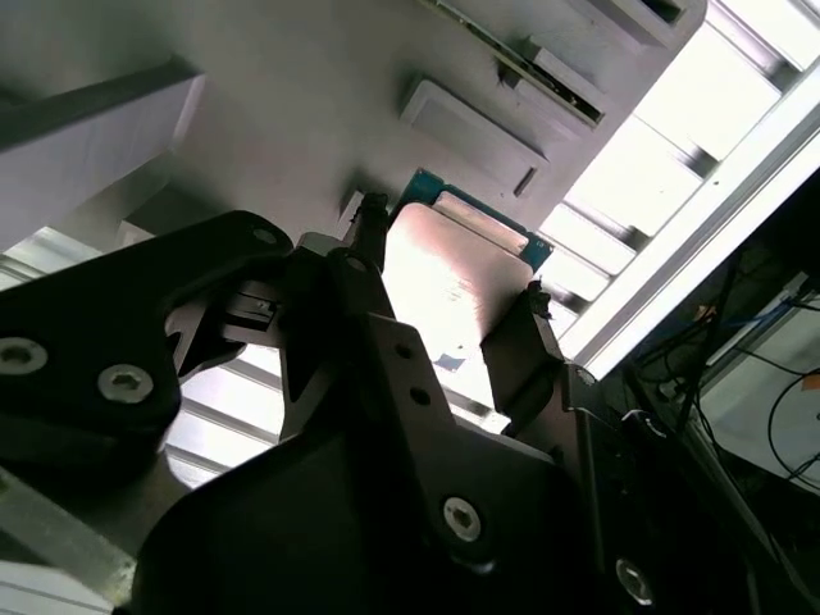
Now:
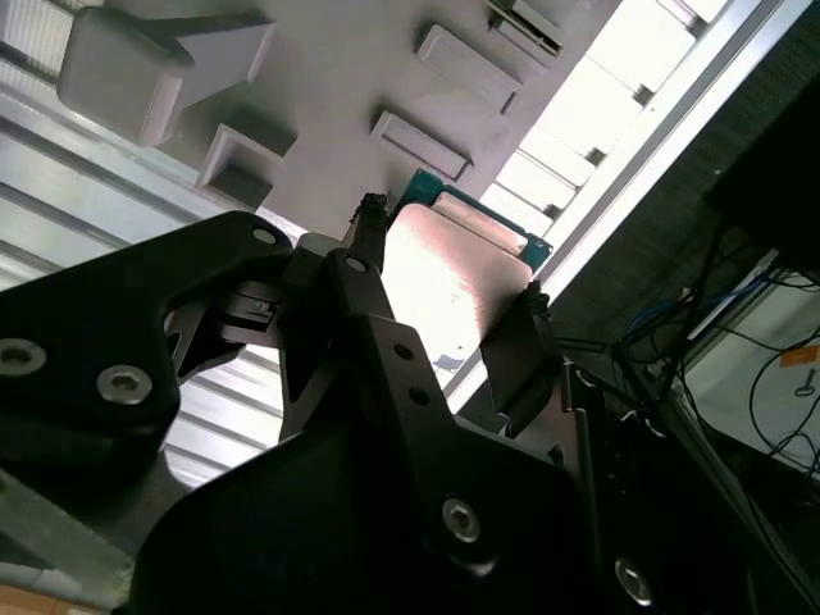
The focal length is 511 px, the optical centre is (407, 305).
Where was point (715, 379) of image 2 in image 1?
[732, 403]
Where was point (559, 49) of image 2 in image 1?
[597, 118]
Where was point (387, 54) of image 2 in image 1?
[360, 115]
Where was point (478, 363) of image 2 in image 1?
hidden
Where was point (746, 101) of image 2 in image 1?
hidden
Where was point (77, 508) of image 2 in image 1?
on the gripper
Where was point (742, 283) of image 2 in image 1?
[767, 308]
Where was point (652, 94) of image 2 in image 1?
[717, 163]
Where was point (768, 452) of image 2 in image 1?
[785, 477]
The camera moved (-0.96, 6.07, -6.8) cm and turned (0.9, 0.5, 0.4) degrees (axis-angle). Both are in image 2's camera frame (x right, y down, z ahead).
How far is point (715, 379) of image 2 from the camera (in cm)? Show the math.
In image 1: (732, 403)
Lens distortion: small
With the camera's turn undone = (732, 403) rotated by (-0.9, -0.5, -0.4) degrees = (727, 409)
Shift in y = 409 - 379 = 30 px
Pixels from centre = 409 - 305 = 104 px
Depth = (focal length * move down - pixels from centre * move ahead) / shift = (511 * 6.07 - 104 * (-6.8)) / 30 = (3101.77 - (-707.2)) / 30 = 3808.97 / 30 = 127.0 cm
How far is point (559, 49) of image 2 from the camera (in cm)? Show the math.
In image 1: (597, 118)
Lens distortion: small
With the camera's turn undone = (597, 118) rotated by (-0.9, -0.5, -0.4) degrees = (590, 126)
Shift in y = 126 - 49 = 77 px
Pixels from centre = 126 - 305 = -179 px
Depth = (focal length * move down - pixels from centre * move ahead) / shift = (511 * 6.07 - (-179) * (-6.8)) / 77 = (3101.77 - 1217.2) / 77 = 1884.57 / 77 = 24.5 cm
